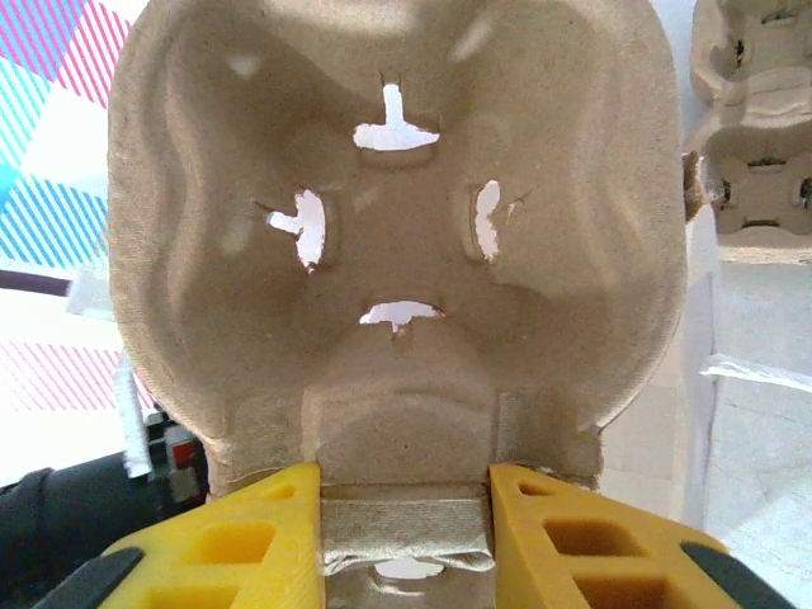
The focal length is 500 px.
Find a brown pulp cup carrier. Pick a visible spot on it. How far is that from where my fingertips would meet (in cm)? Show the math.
Where the fingertips would meet: at (408, 494), depth ≈ 9.3 cm
Brown pulp cup carrier: at (393, 229), depth ≈ 13.2 cm
Forward = object depth - fingertip depth = 13.2 - 9.3 = 3.9 cm
Right of the fingertips ≈ -0.3 cm
Down from the fingertips ≈ -5.5 cm
Straight-line distance = sqrt(forward^2 + right^2 + down^2) = sqrt(3.9^2 + (-0.3)^2 + (-5.5)^2) = 6.7 cm
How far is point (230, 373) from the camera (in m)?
0.10
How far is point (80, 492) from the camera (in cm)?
16.1
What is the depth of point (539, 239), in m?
0.11
